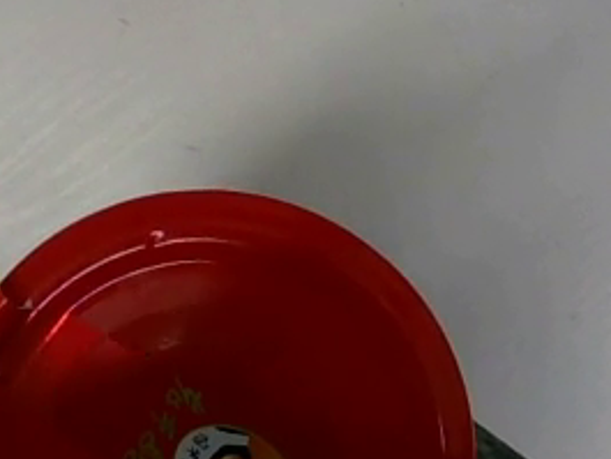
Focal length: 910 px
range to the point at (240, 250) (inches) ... 4
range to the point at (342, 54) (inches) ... 10
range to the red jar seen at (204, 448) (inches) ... 4
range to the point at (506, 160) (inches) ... 10
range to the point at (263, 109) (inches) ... 10
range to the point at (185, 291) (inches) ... 4
